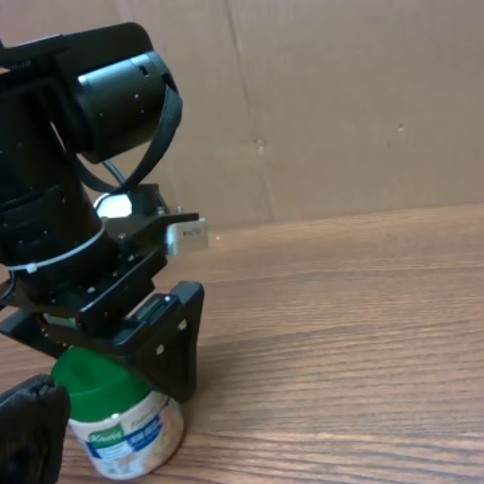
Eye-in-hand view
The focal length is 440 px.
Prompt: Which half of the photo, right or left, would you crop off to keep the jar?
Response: right

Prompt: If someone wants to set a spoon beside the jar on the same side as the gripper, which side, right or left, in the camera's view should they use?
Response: right

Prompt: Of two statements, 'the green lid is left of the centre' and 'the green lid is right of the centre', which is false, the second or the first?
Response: the second

